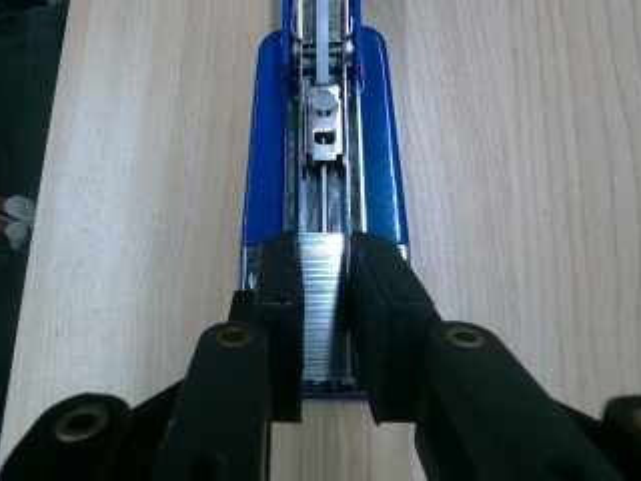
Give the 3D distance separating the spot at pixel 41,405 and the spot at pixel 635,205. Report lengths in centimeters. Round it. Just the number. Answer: 22
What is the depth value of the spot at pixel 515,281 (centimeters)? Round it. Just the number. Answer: 15
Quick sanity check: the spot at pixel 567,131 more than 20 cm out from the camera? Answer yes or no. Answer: no
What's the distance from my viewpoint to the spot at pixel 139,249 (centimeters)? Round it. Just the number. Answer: 16
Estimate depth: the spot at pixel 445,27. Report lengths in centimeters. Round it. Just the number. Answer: 18
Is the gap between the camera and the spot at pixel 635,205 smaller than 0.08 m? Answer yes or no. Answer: no
